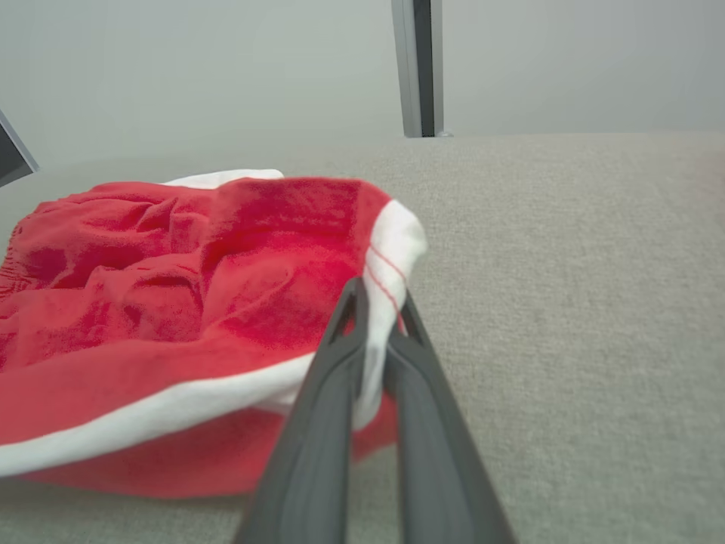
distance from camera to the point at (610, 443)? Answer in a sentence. The camera is 4.9 inches from the point at (610, 443).
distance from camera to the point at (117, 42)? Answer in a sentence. The camera is 30.4 inches from the point at (117, 42).
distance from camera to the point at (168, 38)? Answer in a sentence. The camera is 29.4 inches from the point at (168, 38).
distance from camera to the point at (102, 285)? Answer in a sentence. The camera is 8.1 inches from the point at (102, 285).
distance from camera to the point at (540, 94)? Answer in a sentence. The camera is 25.8 inches from the point at (540, 94).
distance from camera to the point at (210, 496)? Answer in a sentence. The camera is 5.3 inches from the point at (210, 496).
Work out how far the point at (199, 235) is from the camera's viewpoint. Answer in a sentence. The camera is 8.7 inches from the point at (199, 235).
